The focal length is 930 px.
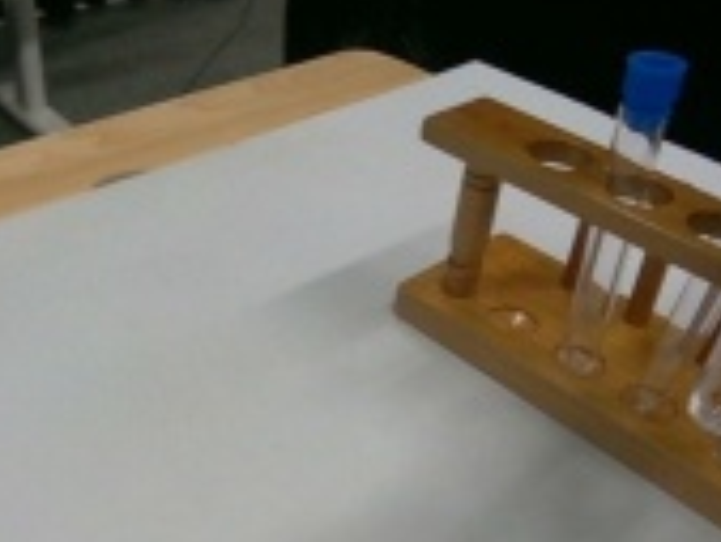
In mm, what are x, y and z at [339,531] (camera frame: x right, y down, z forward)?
(-7, 80, 278)

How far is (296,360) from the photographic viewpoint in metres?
0.345

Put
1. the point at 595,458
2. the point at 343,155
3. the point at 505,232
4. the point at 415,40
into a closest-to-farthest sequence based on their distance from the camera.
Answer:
the point at 595,458
the point at 505,232
the point at 343,155
the point at 415,40

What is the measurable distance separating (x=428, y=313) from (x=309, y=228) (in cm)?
8.8

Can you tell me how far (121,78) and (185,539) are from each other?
1.899m

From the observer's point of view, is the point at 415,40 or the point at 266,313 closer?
the point at 266,313

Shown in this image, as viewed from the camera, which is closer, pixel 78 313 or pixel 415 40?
pixel 78 313

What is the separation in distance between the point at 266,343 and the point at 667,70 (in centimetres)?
16.8

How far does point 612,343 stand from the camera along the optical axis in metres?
0.348

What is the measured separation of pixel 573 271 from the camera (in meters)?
0.370

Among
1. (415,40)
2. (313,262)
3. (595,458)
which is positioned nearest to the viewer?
(595,458)

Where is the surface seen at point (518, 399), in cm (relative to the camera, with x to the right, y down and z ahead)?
(5.7, 4.7, 33.9)

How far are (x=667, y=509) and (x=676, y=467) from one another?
1.4cm

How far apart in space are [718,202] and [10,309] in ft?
0.838

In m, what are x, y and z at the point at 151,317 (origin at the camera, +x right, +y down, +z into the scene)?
(-0.081, 0.019, 0.358)

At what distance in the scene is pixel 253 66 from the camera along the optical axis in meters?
2.165

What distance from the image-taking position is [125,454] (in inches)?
11.66

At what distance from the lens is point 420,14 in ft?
4.557

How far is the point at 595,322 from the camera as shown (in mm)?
336

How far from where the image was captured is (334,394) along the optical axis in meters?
0.330

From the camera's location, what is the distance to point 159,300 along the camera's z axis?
367mm

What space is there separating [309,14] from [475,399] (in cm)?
130.7

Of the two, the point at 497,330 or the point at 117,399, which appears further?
the point at 497,330
